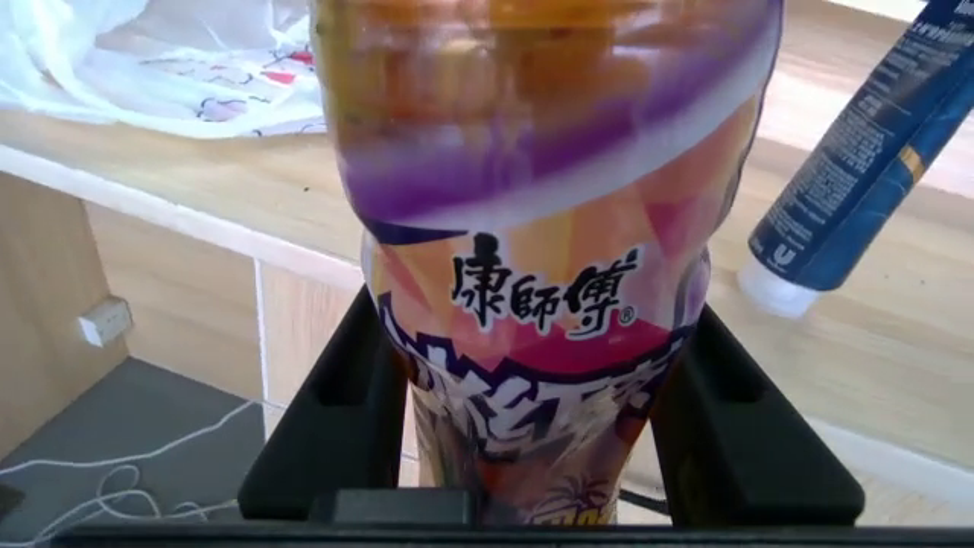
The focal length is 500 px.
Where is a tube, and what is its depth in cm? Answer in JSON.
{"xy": [868, 152], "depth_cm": 25.7}
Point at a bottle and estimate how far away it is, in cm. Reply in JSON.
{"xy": [531, 229], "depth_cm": 6.4}
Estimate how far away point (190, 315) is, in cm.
112.4
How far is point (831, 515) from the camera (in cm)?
6.4
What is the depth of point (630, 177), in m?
0.061
